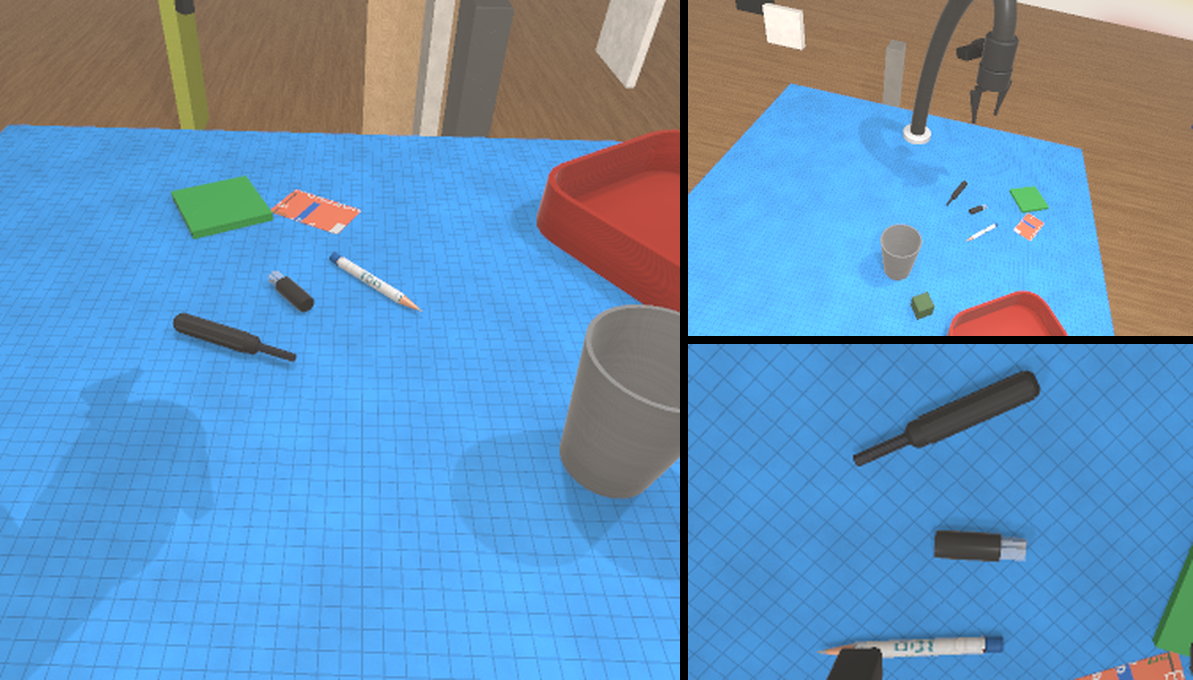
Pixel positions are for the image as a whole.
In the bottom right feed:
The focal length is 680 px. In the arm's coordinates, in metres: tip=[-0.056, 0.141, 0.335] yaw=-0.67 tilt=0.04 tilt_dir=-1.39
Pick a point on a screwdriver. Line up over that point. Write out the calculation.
Screwdriver: pixel (959, 414)
Going straight down, the gripper lands at: (1004, 415)
Offset right in the image ≈ -0.025 m
Offset up in the image ≈ 0.004 m
Image right, in the arm's axes = (cos(yaw), sin(yaw)) = (cos(-0.67), sin(-0.67)) = (0.784, -0.621)
Image up, in the arm's axes = (-sin(yaw), cos(yaw)) = (0.621, 0.784)
Move = offset right * image right + offset up * image up = -0.025 * (0.784, -0.621) + 0.004 * (0.621, 0.784) = (-0.017, 0.019) m
Target = tip + move = (-0.056, 0.141) + (-0.017, 0.019) = (-0.073, 0.160) m
Length of the move = sqrt((-0.017)^2 + 0.019^2) = 0.025 m
Lined up before moving (within 0.02 m)? 0.025 >= 0.02, so no
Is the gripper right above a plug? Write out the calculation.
Plug: pixel (978, 547)
Going straight down, the gripper lands at: (1004, 415)
Offset right in the image ≈ -0.016 m
Offset up in the image ≈ -0.074 m
Image right, in the arm's axes = (cos(yaw), sin(yaw)) = (cos(-0.67), sin(-0.67)) = (0.784, -0.621)
Image up, in the arm's axes = (-sin(yaw), cos(yaw)) = (0.621, 0.784)
Move = offset right * image right + offset up * image up = -0.016 * (0.784, -0.621) + (-0.074) * (0.621, 0.784) = (-0.058, -0.048) m
Target = tip + move = (-0.056, 0.141) + (-0.058, -0.048) = (-0.114, 0.093) m
Length of the move = sqrt((-0.058)^2 + (-0.048)^2) = 0.075 m
Lined up (within 0.02 m)? 0.075 >= 0.02, so no
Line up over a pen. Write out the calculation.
Pen: pixel (929, 645)
Going straight down, the gripper lands at: (1004, 415)
Offset right in the image ≈ -0.048 m
Offset up in the image ≈ -0.140 m
Image right, in the arm's axes = (cos(yaw), sin(yaw)) = (cos(-0.67), sin(-0.67)) = (0.784, -0.621)
Image up, in the arm's axes = (-sin(yaw), cos(yaw)) = (0.621, 0.784)
Move = offset right * image right + offset up * image up = -0.048 * (0.784, -0.621) + (-0.140) * (0.621, 0.784) = (-0.125, -0.080) m
Target = tip + move = (-0.056, 0.141) + (-0.125, -0.080) = (-0.181, 0.061) m
Length of the move = sqrt((-0.125)^2 + (-0.080)^2) = 0.148 m
Lined up before moving (within 0.02 m)? 0.148 >= 0.02, so no
